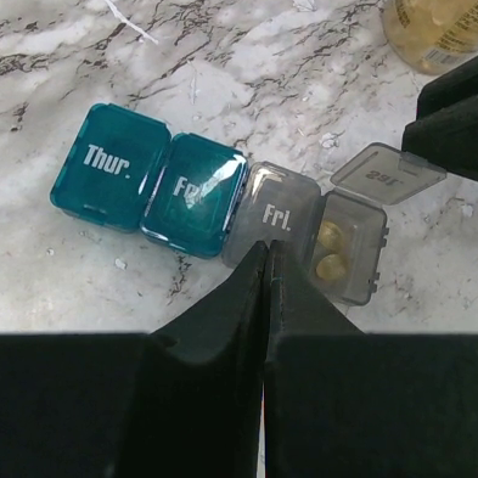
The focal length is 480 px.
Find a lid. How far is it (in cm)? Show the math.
Pixel: (280, 203)
Edge pixels: (238, 211), (313, 235)
Apparent size = √((313 - 238)² + (235 - 211)²) = 79 px
True size ≈ 2.8 cm
Distance from the camera = focal length × true size / apparent size = 480 × 2.8 / 79 = 17.0 cm
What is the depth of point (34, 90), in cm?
17.7
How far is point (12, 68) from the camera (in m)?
0.177
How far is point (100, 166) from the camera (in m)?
0.155
